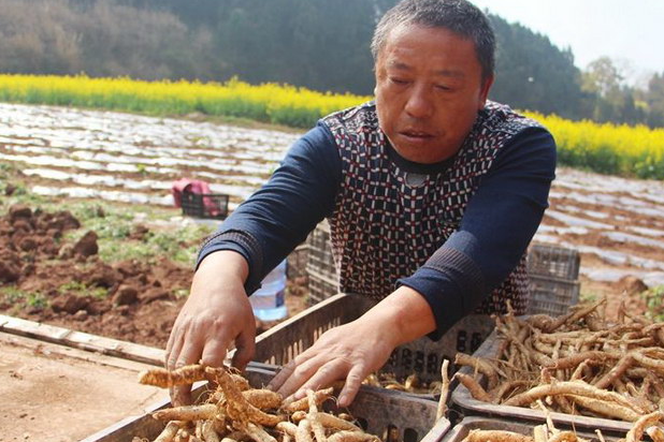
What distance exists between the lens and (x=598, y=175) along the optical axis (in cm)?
1839

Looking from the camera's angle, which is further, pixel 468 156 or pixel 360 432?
pixel 468 156

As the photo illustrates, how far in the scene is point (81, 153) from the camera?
13787 millimetres

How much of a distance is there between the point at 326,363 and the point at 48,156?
1252 cm

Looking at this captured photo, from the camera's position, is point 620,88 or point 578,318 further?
point 620,88

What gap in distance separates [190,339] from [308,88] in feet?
143

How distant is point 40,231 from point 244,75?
132 feet

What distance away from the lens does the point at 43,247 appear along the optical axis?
654 centimetres

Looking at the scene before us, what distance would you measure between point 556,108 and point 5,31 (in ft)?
97.1

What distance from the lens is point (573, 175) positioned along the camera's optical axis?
1730 centimetres

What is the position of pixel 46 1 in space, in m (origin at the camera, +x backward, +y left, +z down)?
(-46.38, 17.44, -13.43)

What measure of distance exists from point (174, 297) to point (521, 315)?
3.28 meters

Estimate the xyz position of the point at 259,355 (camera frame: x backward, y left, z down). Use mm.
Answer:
(-2383, 235, 439)

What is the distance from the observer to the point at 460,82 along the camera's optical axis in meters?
2.39

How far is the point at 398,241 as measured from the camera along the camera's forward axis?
8.94 feet

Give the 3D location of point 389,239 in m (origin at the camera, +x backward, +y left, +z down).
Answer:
(-2.73, -0.22, 0.07)

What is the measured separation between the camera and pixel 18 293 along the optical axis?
5.33m

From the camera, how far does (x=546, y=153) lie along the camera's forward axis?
101 inches

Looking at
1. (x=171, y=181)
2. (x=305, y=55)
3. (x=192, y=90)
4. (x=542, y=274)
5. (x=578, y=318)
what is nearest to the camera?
(x=578, y=318)

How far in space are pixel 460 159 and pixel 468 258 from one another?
1.62ft

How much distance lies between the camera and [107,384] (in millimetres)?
3410

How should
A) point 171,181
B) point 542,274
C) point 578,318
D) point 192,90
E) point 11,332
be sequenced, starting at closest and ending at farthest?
point 578,318, point 11,332, point 542,274, point 171,181, point 192,90

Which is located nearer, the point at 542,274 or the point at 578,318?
the point at 578,318
